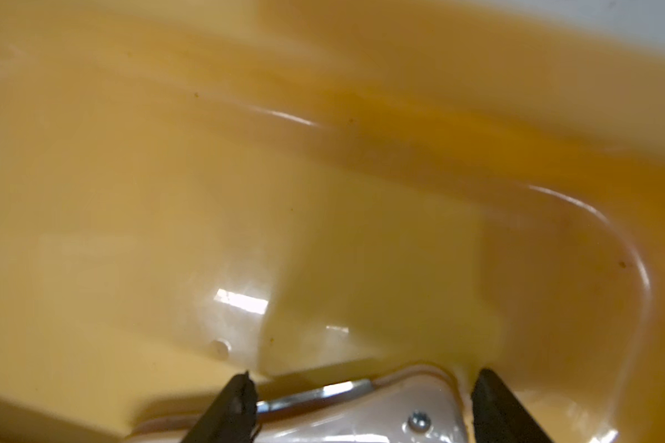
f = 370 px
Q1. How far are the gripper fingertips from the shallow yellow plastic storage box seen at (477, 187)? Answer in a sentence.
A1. The straight-line distance between the gripper tips and the shallow yellow plastic storage box seen at (477, 187) is 57 mm.

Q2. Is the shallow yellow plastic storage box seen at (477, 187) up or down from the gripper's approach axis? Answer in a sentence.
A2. In the tool frame, the vertical direction toward the shallow yellow plastic storage box seen at (477, 187) is up.

